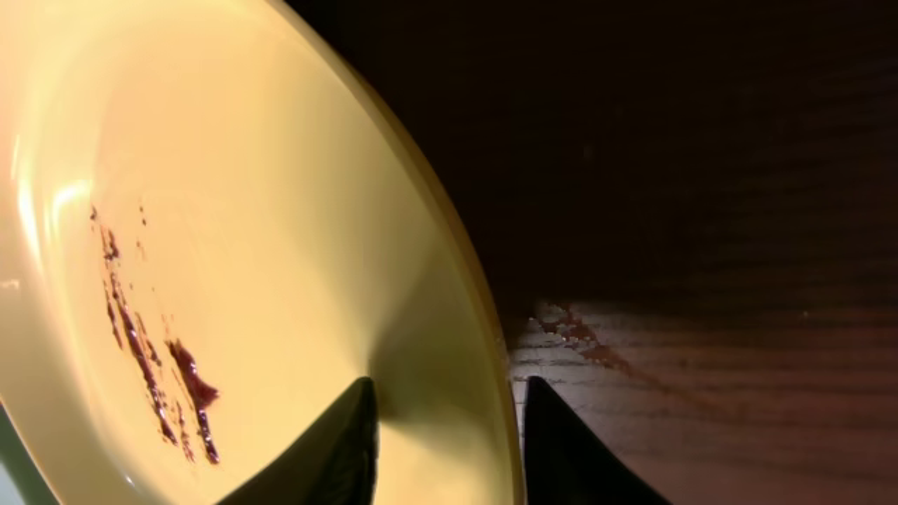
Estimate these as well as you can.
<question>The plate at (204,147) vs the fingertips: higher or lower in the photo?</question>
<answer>higher</answer>
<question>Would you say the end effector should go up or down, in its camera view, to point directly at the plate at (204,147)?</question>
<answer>up</answer>
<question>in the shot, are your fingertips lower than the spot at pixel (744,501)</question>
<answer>no</answer>
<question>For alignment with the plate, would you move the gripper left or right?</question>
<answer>left</answer>
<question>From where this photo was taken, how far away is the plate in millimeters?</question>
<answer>108 millimetres</answer>
